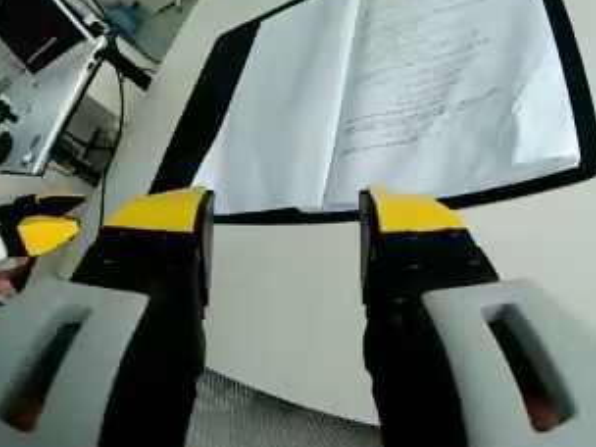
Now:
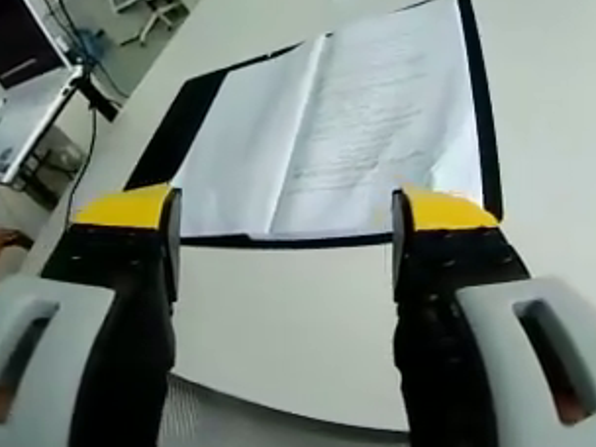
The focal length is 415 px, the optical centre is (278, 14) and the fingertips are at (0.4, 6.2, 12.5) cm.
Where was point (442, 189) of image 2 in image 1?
[526, 133]
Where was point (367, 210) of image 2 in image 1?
[438, 166]
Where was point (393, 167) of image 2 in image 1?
[466, 111]
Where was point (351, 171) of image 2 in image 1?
[415, 120]
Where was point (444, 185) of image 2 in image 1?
[530, 127]
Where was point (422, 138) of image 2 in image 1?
[495, 71]
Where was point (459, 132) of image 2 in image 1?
[539, 60]
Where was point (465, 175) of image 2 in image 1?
[554, 113]
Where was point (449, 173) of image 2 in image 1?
[535, 112]
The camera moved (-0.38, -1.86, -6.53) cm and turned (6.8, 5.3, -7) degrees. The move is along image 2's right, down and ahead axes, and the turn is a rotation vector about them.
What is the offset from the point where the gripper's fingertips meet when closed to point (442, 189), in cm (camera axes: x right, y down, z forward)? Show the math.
In image 1: (526, 133)
Lens distortion: too large to triangulate
Depth by eye ≈ 27.4 cm
Right of the camera ≈ 12.3 cm
Down from the camera ≈ 13.1 cm
Offset = (right, down, depth) - fingertips = (12.3, 13.1, 27.4) - (0.4, 6.2, 12.5) = (11.9, 6.9, 14.9) cm
If I closed now, would that point be between the fingertips? no
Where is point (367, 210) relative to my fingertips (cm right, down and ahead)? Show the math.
In image 1: (438, 166)
Lens distortion: too large to triangulate
Depth by eye ≈ 30.2 cm
Right of the camera ≈ 7.2 cm
Down from the camera ≈ 15.8 cm
Offset = (right, down, depth) - fingertips = (7.2, 15.8, 30.2) - (0.4, 6.2, 12.5) = (6.8, 9.6, 17.7) cm
If I closed now, would that point be between the fingertips? no
